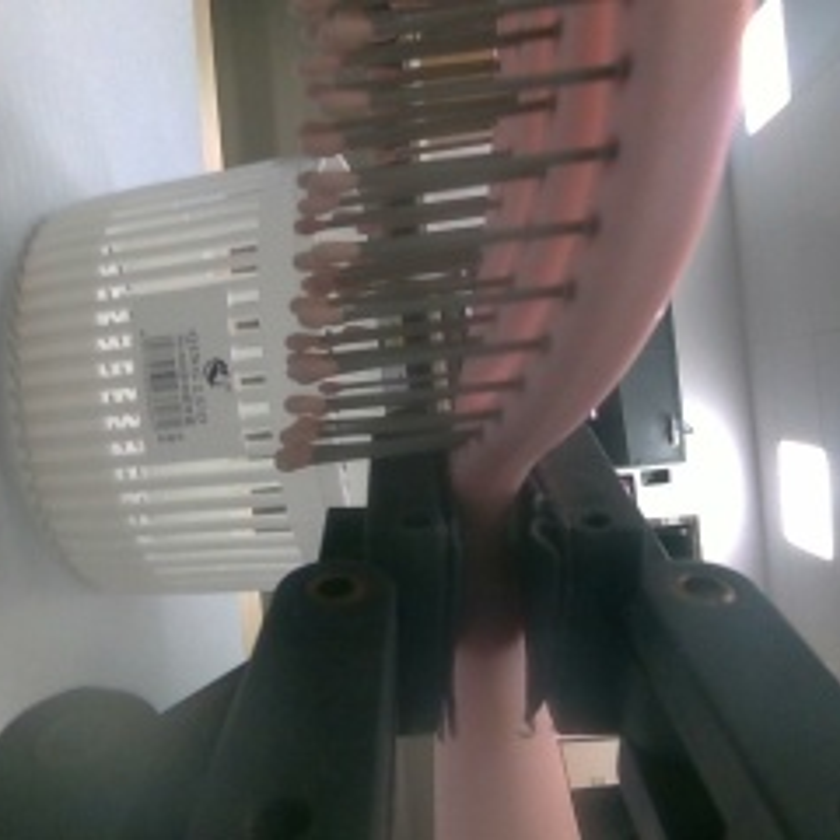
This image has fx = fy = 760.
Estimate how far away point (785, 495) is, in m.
3.92
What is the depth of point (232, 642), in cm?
38.9
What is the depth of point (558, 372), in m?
0.08
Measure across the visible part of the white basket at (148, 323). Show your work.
Physical size ~ 13.3 cm
Opposite edges: (144, 190), (198, 589)
Size in the image = sqrt((198 - 144)**2 + (589 - 190)**2) = 403 px
